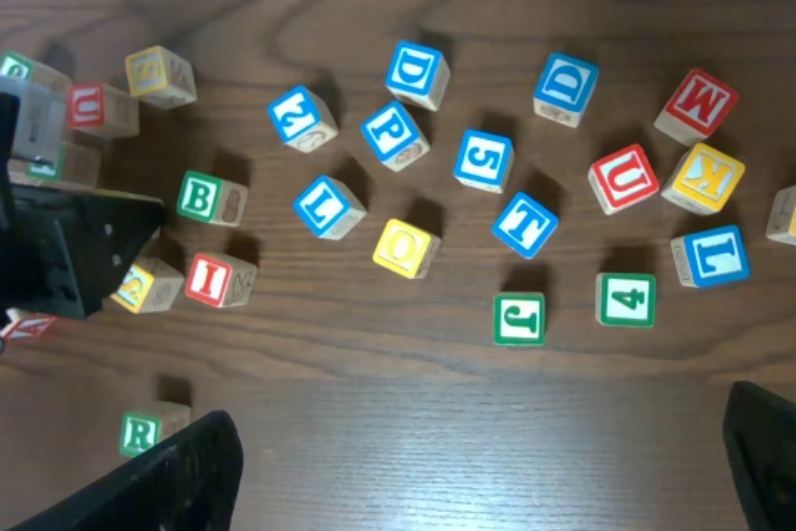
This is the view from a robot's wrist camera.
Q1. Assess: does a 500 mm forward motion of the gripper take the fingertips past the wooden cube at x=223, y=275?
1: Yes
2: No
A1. 1

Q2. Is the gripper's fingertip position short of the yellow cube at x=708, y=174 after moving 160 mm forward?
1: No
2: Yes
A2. 2

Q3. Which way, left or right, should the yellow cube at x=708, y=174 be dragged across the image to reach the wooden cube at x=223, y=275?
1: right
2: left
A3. 2

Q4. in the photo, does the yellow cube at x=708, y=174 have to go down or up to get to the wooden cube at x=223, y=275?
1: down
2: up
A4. 1

